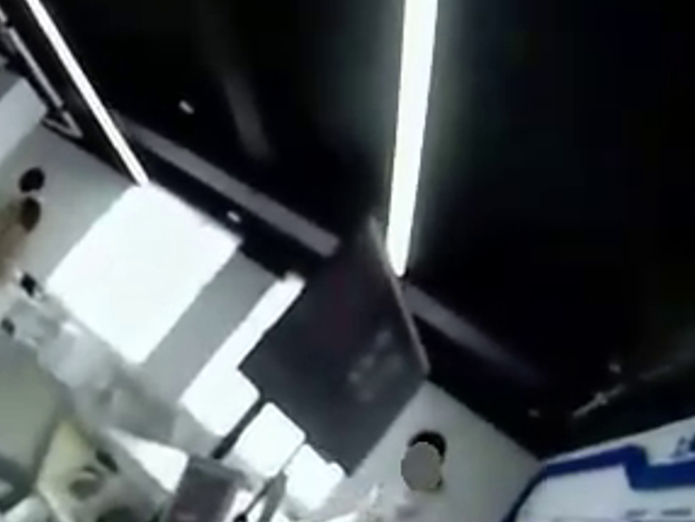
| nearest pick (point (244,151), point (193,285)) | point (244,151) |
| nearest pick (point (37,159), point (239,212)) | point (239,212) |
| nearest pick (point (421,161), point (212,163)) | point (421,161) |
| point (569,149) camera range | 2.06 m |
